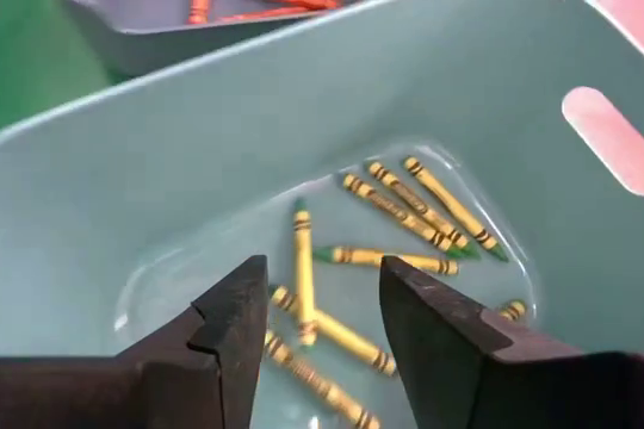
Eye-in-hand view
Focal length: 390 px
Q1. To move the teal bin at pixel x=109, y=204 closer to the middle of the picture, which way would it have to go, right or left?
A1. Right.

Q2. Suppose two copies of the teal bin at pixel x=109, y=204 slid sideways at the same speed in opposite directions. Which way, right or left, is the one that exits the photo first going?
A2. Left.

